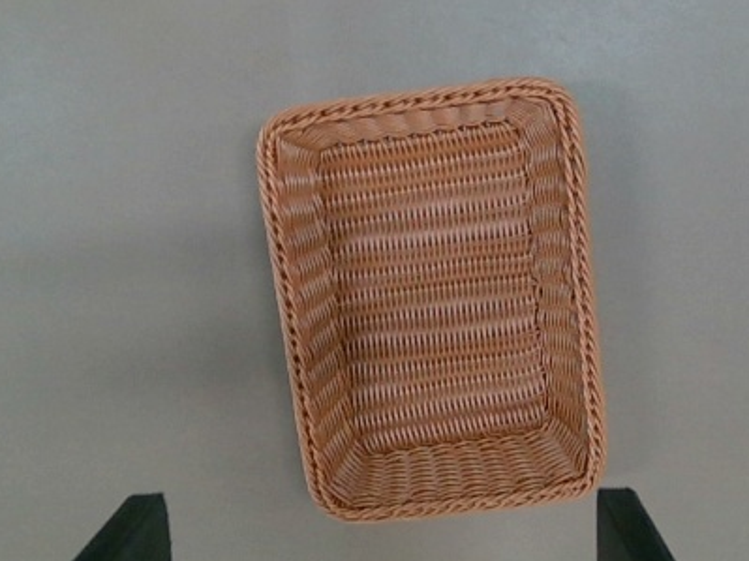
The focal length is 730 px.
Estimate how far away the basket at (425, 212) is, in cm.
58.7
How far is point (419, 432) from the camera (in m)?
0.639
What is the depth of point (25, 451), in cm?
64.7
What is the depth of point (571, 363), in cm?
58.7
